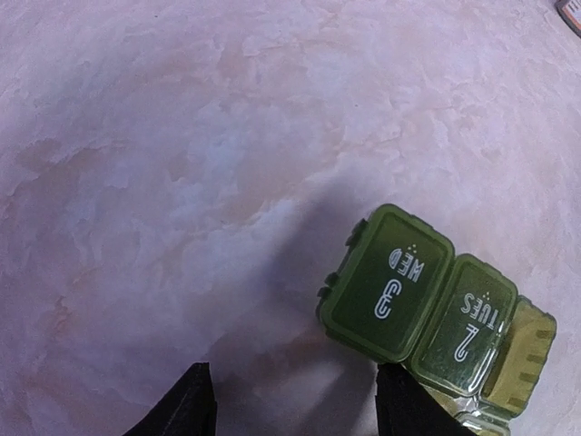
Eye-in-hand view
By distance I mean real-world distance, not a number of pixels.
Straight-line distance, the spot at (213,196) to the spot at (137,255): three centimetres.
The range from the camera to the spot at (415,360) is eight centimetres.
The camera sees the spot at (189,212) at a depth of eleven centimetres.
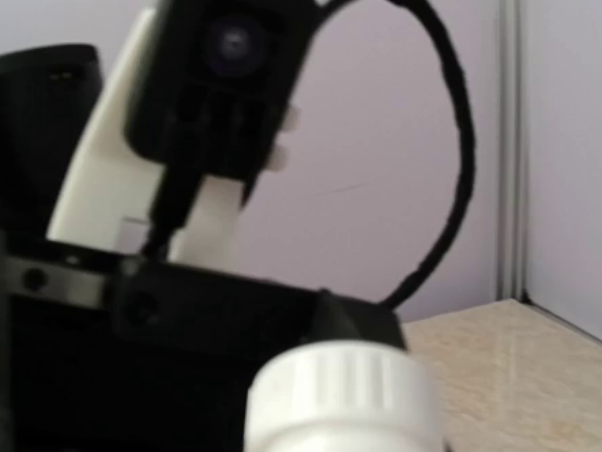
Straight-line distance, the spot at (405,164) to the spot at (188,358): seventy-six centimetres.
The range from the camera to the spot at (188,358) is seventeen centimetres.
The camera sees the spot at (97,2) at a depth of seventy-one centimetres.
